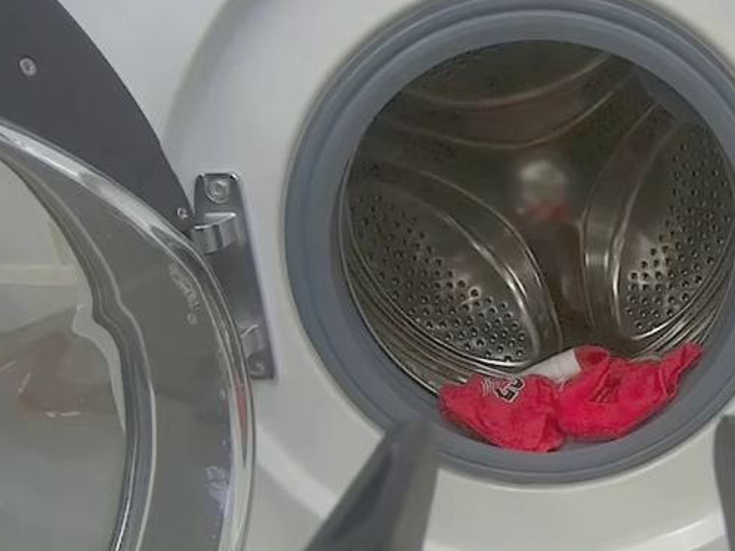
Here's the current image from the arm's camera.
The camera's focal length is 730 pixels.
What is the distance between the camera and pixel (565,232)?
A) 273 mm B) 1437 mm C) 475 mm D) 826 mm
D) 826 mm

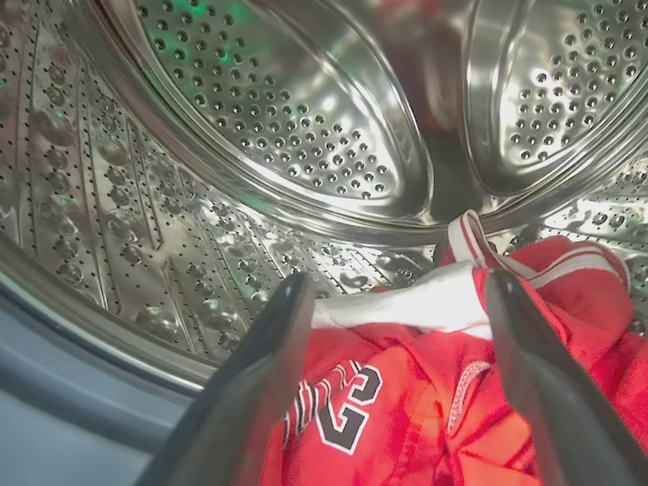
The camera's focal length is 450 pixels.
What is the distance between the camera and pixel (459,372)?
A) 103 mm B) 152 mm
B) 152 mm

